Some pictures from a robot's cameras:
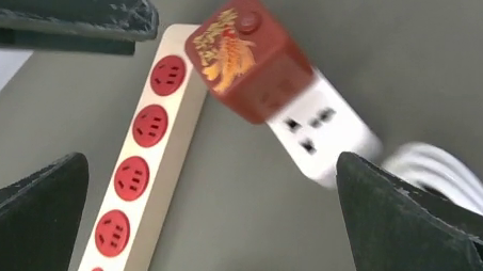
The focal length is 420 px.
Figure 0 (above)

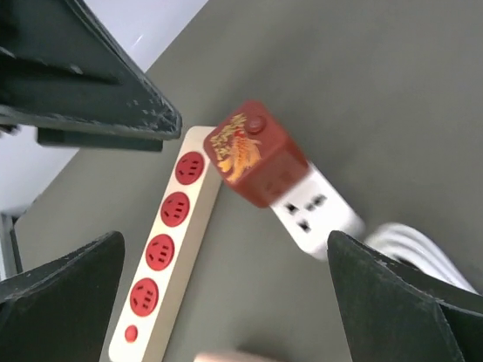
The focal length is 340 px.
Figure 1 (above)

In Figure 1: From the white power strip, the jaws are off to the right as seen in the photo.
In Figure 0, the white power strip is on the left.
